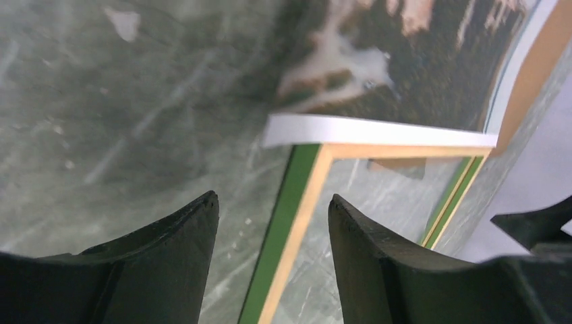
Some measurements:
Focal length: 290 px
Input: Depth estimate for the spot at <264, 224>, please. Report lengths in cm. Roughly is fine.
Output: 21 cm from the camera.
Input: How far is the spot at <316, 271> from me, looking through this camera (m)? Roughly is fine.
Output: The depth is 0.30 m.
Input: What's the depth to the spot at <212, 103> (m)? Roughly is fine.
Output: 0.15 m.
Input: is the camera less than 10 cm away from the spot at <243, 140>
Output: No
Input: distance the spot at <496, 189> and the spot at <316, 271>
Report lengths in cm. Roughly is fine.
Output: The distance is about 56 cm.
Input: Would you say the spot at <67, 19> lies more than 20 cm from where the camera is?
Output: No
